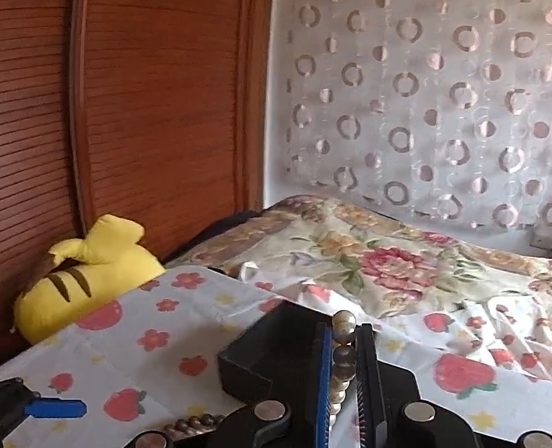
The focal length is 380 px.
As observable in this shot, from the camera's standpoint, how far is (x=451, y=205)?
2.027 metres

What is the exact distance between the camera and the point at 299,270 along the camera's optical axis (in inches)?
46.28

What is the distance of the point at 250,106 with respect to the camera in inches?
58.96

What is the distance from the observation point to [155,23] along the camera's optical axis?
3.280ft

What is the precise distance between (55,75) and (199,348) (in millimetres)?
804

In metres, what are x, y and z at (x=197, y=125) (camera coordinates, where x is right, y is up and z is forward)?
(-0.278, 0.338, 1.286)

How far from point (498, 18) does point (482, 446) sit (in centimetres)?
216.9

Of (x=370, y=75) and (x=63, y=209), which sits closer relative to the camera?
(x=63, y=209)

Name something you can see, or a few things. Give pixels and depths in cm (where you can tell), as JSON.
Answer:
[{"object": "box", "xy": [271, 351], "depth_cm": 45.0}, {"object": "wooden wardrobe", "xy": [35, 71], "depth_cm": 76.4}, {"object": "beaded necklace", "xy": [344, 326]}, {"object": "floral blanket", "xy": [396, 264], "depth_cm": 122.1}]

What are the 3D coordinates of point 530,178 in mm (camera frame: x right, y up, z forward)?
(1353, 267, 1723)

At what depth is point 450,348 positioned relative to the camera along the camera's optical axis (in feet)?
2.630

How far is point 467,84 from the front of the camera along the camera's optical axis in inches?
69.55

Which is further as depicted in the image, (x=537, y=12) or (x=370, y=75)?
(x=370, y=75)

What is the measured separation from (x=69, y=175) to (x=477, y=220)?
1998 mm

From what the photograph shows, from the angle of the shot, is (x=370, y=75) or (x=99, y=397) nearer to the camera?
(x=99, y=397)

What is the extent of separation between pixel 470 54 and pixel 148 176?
1.694 meters

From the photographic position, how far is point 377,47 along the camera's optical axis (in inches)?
77.70

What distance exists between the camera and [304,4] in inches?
83.43
